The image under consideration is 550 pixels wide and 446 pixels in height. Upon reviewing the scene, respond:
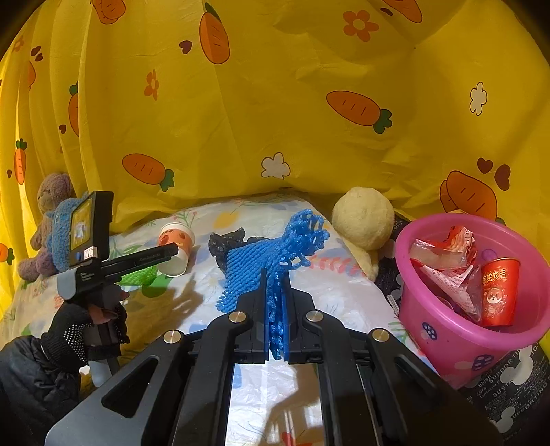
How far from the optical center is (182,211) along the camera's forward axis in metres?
0.524

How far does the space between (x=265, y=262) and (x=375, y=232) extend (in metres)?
0.331

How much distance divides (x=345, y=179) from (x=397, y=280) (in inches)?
11.46

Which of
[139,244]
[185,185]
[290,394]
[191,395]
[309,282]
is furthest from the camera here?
[185,185]

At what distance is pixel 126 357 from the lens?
0.611 ft

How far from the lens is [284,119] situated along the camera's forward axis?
0.417 metres

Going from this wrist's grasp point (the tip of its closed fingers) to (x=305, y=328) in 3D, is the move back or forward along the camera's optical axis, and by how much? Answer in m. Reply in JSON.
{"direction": "back", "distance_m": 0.054}

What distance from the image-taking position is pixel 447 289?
0.155 metres

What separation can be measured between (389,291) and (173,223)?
0.534 metres

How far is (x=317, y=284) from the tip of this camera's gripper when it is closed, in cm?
16.5

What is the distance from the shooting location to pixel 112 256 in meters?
0.410

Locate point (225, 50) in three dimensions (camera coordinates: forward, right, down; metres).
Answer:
(0.299, -0.092, -0.335)

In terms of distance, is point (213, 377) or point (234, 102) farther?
point (234, 102)

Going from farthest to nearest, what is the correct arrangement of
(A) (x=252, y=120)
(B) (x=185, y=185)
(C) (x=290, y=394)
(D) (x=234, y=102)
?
(B) (x=185, y=185), (A) (x=252, y=120), (D) (x=234, y=102), (C) (x=290, y=394)

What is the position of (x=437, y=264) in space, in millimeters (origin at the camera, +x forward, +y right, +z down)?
(188, 190, 46)

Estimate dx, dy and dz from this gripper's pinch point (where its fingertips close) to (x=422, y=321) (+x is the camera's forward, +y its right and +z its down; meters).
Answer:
(0.025, 0.146, 0.059)

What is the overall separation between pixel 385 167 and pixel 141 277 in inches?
24.39

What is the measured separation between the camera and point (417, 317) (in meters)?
0.165

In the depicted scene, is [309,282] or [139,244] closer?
[309,282]

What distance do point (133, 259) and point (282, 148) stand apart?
1.153 ft

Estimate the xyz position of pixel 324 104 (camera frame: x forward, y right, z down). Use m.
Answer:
(0.441, 0.123, -0.289)

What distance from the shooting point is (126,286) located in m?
0.323

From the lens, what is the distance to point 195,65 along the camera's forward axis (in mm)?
302

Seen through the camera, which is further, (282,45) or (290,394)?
(282,45)

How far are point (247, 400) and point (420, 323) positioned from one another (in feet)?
0.609

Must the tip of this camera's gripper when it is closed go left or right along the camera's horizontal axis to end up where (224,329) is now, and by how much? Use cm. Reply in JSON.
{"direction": "left", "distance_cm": 1.9}

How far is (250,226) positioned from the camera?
0.421m
